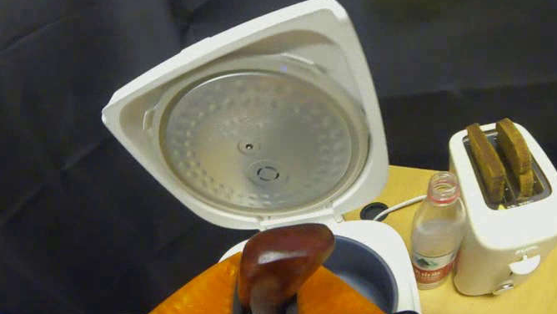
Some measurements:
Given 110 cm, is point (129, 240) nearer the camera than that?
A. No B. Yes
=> B. Yes
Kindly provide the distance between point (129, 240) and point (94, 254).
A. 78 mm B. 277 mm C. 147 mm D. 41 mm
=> C. 147 mm
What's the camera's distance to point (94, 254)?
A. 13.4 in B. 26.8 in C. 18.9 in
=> B. 26.8 in
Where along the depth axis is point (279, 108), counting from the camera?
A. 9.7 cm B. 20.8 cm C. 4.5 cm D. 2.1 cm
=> B. 20.8 cm
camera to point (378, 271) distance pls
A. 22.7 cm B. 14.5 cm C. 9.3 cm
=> A. 22.7 cm
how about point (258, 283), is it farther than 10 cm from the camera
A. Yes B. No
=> B. No
